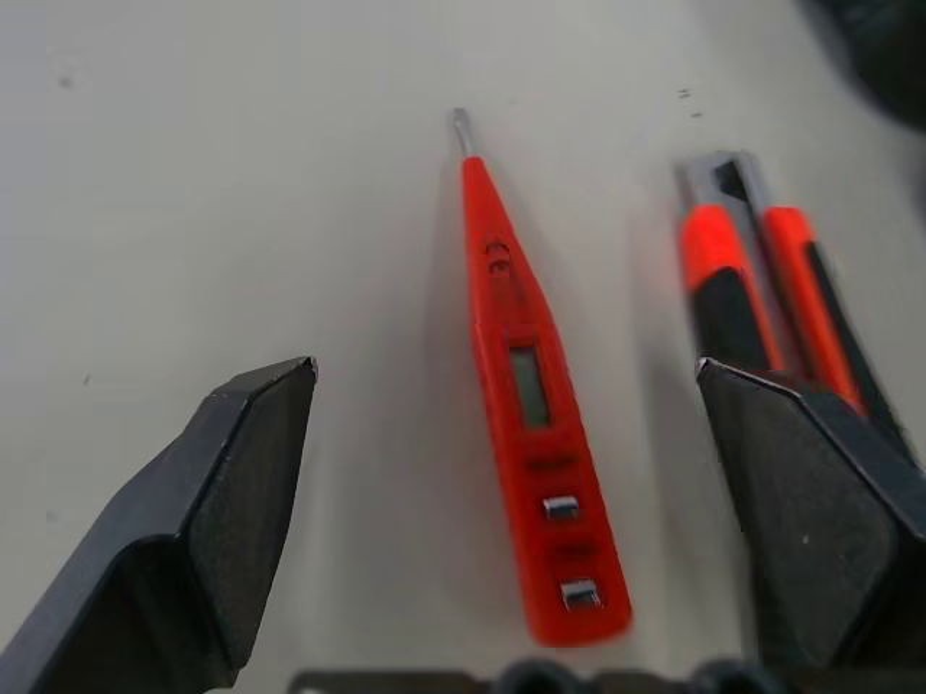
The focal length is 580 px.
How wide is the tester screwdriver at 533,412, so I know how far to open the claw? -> 0.016m or so.
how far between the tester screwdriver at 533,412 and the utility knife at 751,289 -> About 0.053m.
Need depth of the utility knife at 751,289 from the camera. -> It's about 0.116m away.
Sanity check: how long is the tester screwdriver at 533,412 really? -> Looks like 0.097m.
